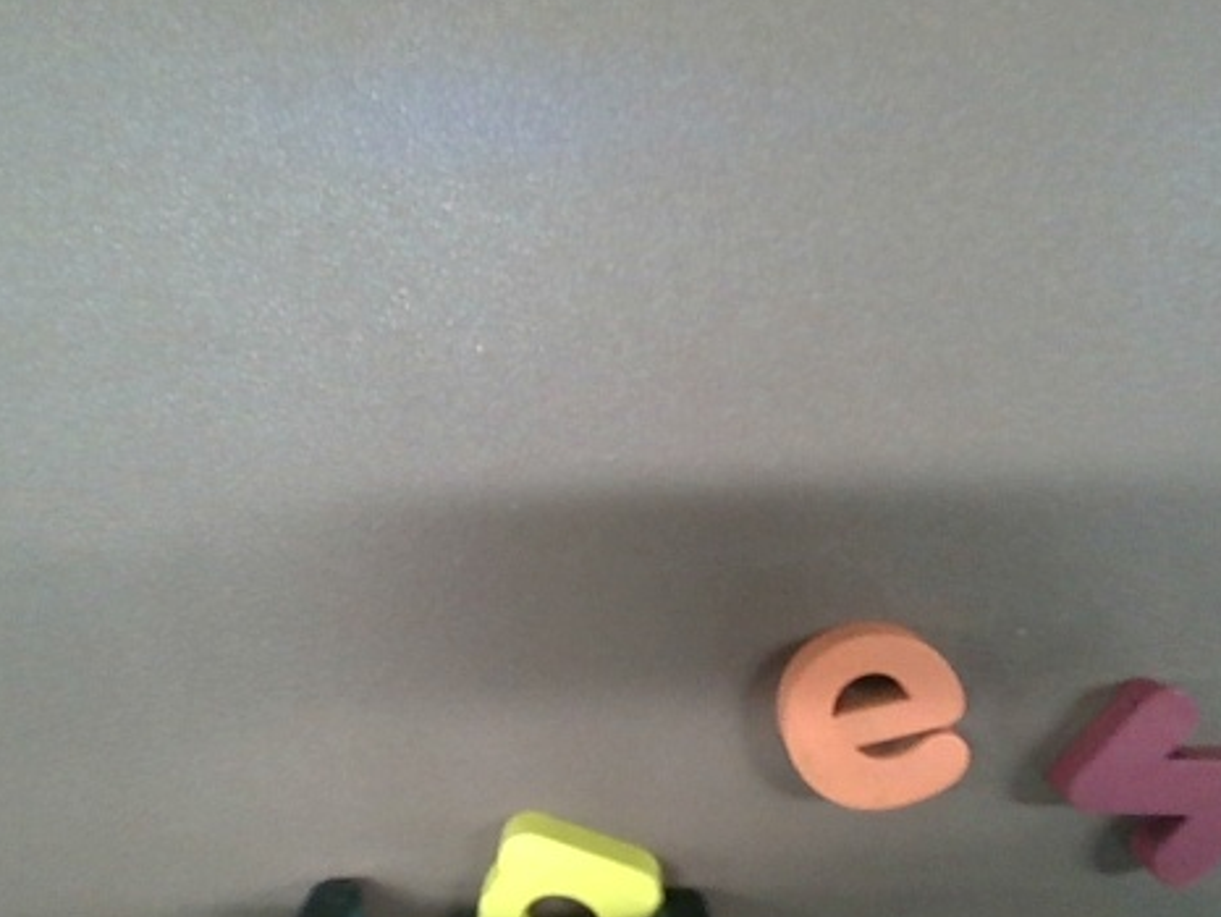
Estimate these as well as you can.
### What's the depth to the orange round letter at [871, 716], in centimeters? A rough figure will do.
The z-distance from the camera to the orange round letter at [871, 716] is 14 cm.

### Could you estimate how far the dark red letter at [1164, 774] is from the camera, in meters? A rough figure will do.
The camera sees the dark red letter at [1164, 774] at a depth of 0.14 m.

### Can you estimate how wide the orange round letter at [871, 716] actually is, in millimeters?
To grasp the orange round letter at [871, 716], the gripper must open about 26 mm.

